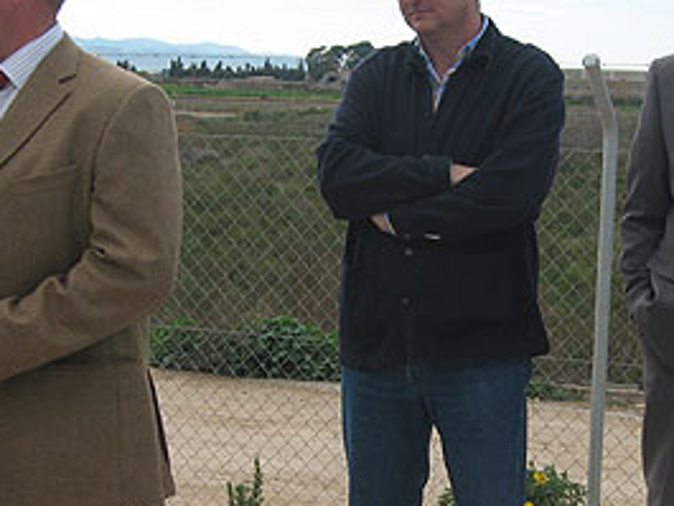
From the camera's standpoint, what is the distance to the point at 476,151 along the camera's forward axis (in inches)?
147

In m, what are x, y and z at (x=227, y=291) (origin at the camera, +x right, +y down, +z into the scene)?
(-1.15, 0.41, 16.01)

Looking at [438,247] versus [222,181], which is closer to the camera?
[438,247]

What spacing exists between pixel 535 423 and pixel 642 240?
7.58m

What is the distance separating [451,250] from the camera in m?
3.70

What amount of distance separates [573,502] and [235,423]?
6474 mm

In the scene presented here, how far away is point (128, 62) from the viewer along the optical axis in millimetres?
4459

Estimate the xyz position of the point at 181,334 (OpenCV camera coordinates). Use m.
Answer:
(-1.42, 0.75, 13.87)

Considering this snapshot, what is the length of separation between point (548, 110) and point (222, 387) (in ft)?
31.4

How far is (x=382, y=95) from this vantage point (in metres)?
3.89

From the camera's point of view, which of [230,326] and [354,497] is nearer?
[354,497]

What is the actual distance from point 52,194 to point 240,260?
44.9 ft

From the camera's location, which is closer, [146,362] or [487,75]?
[146,362]

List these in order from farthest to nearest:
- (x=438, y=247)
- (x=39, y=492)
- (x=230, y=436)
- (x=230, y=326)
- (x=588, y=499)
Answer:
1. (x=230, y=326)
2. (x=230, y=436)
3. (x=588, y=499)
4. (x=438, y=247)
5. (x=39, y=492)

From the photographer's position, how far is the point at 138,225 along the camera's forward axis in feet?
9.15

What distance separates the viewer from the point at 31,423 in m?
2.84

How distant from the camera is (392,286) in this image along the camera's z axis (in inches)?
148

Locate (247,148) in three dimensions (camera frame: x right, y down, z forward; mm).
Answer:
(-640, -756, 10977)

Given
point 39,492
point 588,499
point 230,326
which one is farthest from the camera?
point 230,326

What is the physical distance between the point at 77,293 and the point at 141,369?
278 millimetres

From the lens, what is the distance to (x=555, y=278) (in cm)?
1422

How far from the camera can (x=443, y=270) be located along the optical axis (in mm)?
3687

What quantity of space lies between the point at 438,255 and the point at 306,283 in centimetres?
1199
